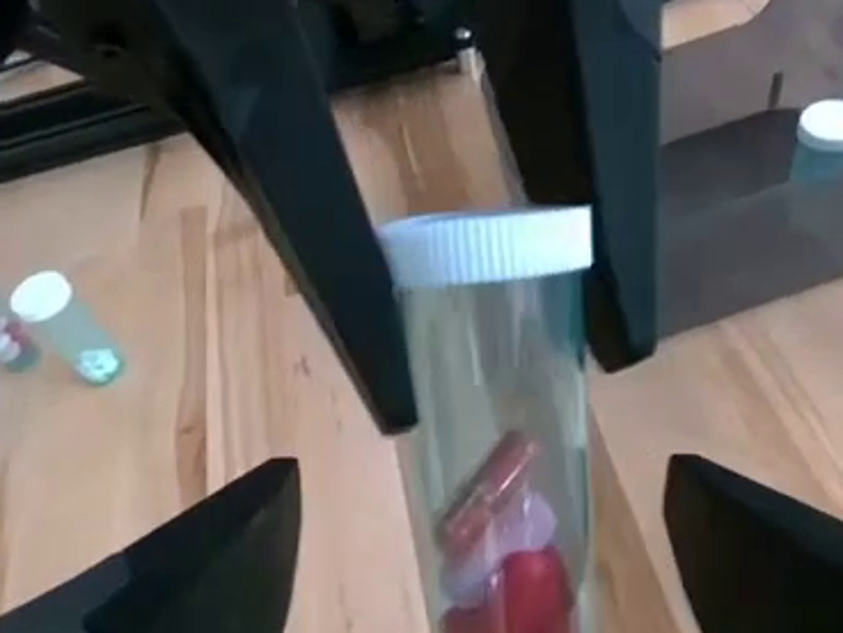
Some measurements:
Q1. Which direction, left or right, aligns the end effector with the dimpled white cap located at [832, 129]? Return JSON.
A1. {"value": "right"}

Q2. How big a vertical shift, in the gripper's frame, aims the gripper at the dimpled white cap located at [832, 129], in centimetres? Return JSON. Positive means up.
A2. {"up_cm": 3.7}

